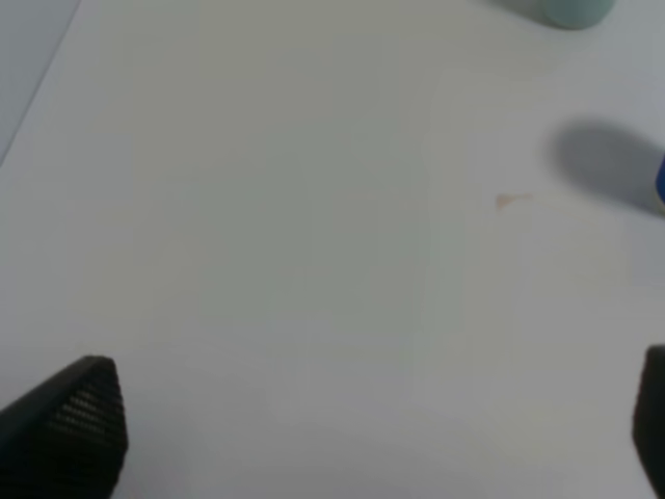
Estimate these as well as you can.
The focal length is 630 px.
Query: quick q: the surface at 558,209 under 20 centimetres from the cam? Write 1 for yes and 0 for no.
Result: 0
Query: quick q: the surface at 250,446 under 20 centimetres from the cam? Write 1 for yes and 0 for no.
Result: 0
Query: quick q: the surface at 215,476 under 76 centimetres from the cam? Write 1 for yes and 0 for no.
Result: 1
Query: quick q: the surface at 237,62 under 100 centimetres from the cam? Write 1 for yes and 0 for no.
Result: 1
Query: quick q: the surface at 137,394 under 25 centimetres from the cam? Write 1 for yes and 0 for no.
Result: 0
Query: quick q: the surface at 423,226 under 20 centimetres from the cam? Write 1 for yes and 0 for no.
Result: 0
